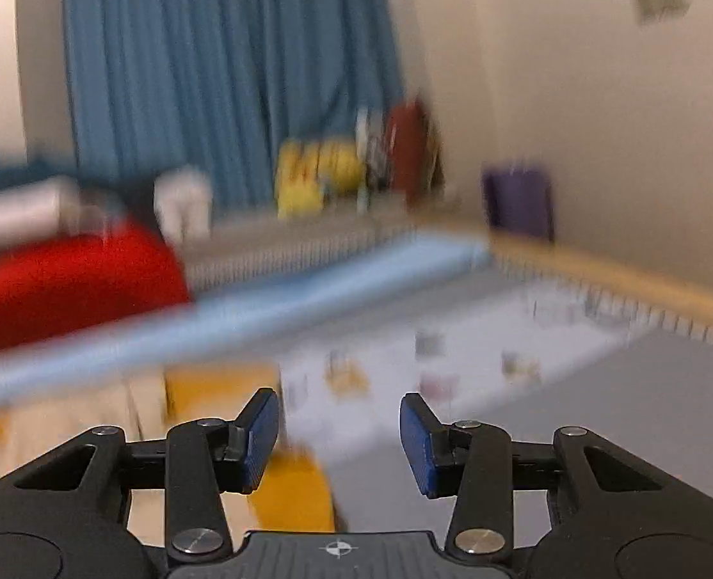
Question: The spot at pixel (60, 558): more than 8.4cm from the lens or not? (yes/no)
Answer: no

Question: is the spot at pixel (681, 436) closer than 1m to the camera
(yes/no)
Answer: yes

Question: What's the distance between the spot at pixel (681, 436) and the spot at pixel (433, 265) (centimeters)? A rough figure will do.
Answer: approximately 79cm

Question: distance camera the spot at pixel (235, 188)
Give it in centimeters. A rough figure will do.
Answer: approximately 216cm

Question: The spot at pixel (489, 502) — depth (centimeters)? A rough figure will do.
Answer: approximately 7cm

